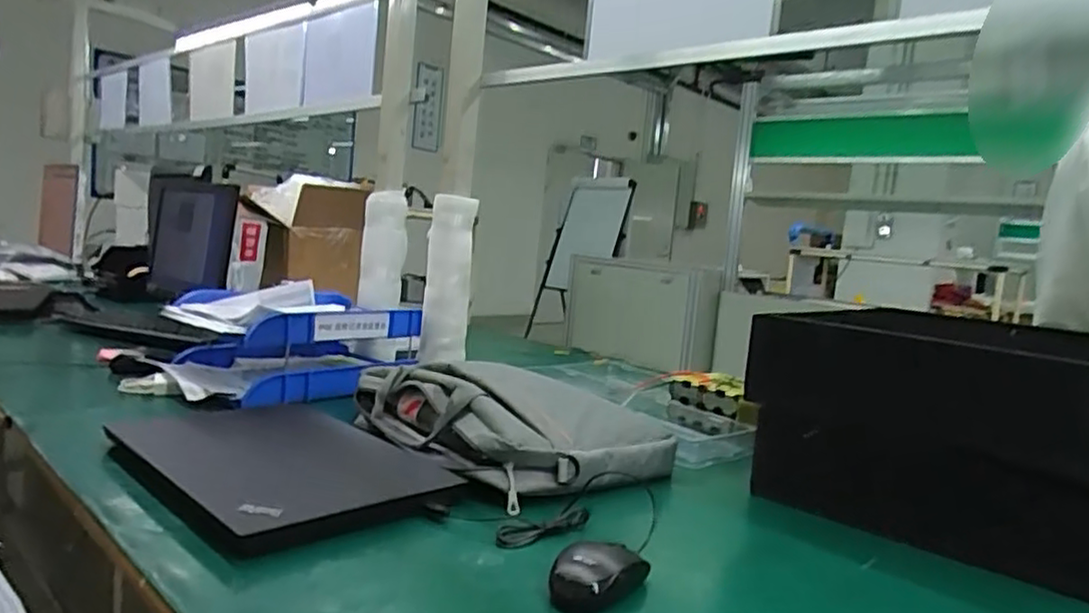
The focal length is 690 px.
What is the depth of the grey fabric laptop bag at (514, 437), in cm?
95.5
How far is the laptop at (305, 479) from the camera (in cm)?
78.2
